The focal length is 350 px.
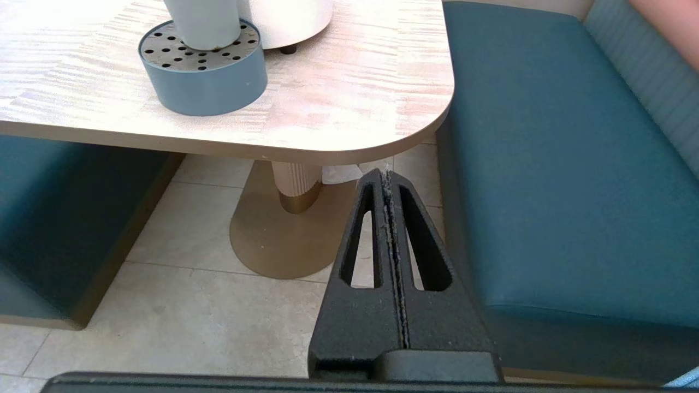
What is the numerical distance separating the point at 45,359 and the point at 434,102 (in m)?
1.144

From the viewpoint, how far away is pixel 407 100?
385 mm

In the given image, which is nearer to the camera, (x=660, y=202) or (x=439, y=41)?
(x=439, y=41)

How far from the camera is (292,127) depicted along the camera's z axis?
349 mm

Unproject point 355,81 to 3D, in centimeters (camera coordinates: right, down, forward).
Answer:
(0.4, -13.6, 40.5)

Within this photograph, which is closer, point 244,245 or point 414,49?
point 414,49

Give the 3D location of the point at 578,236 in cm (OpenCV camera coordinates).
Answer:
(41.8, 7.1, 64.0)

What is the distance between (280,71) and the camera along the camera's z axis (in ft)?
1.356

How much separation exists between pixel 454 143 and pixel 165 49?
26.42 inches

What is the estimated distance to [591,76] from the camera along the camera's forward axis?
3.236 feet

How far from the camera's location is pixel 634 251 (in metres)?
0.624

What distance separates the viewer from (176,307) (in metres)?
0.984

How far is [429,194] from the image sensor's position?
1.316 metres

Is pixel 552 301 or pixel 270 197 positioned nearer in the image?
pixel 552 301

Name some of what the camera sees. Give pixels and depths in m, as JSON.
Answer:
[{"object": "tray", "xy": [203, 71], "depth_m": 0.324}]

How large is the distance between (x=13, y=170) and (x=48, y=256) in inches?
7.61

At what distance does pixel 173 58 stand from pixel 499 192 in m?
0.609

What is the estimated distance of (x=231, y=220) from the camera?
3.894ft
